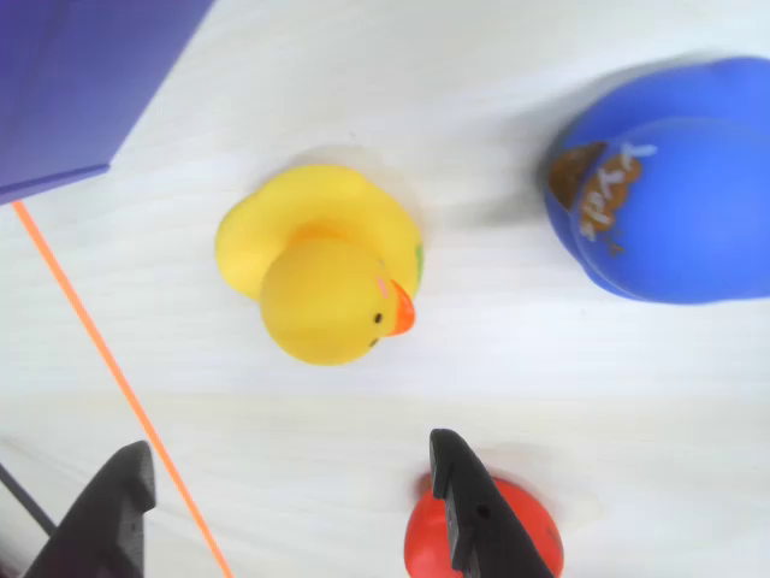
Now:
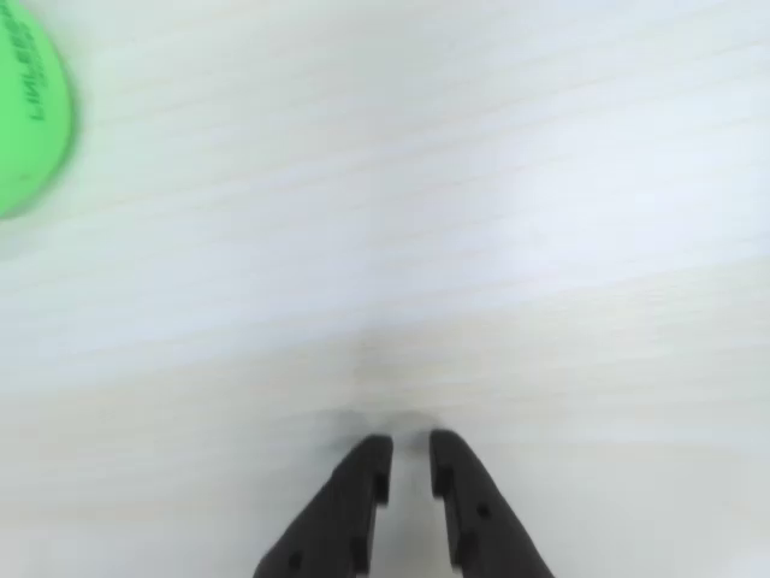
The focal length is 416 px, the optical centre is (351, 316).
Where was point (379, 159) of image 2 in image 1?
out of view
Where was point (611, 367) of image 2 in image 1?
out of view
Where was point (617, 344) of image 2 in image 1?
out of view
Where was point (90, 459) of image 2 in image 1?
[722, 417]
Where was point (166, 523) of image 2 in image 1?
out of view
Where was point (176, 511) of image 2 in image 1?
out of view
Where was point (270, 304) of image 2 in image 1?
out of view
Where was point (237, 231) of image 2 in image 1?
out of view
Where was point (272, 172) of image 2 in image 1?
out of view
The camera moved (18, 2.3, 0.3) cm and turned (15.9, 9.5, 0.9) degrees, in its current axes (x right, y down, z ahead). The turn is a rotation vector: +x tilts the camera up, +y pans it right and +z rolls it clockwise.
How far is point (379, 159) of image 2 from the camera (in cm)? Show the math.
Match in image 1: out of view, so can't triangulate
Estimated depth ≈ 11.9 cm
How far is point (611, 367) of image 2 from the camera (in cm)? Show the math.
Match in image 1: out of view, so can't triangulate
Estimated depth ≈ 11.1 cm
